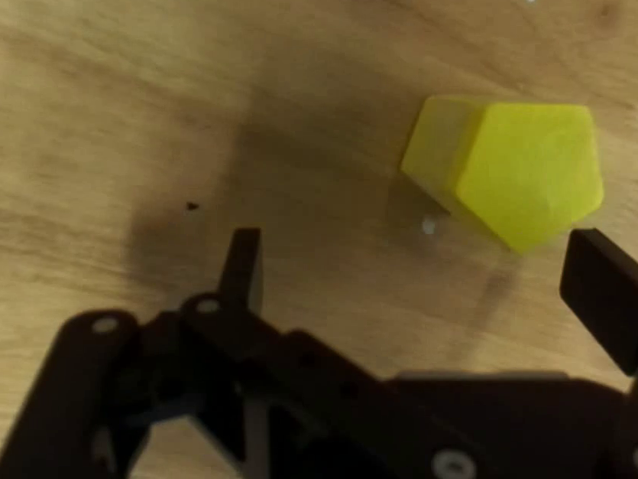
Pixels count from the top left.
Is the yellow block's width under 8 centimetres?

Yes

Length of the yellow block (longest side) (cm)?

5.5 centimetres

